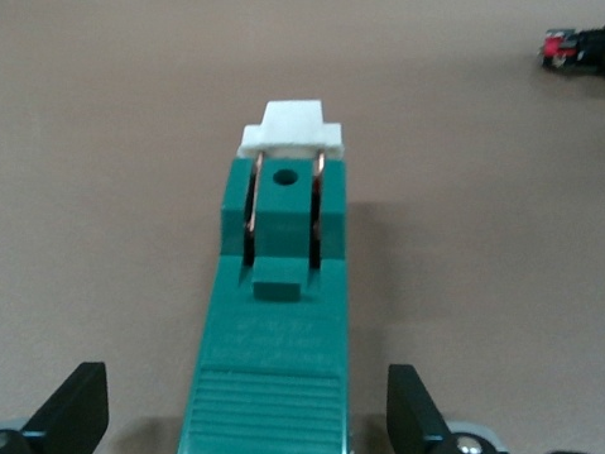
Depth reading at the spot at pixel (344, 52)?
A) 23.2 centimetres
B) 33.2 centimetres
B)
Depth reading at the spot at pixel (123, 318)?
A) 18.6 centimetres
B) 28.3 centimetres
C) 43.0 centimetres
A)
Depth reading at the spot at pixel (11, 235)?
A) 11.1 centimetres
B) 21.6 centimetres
B)
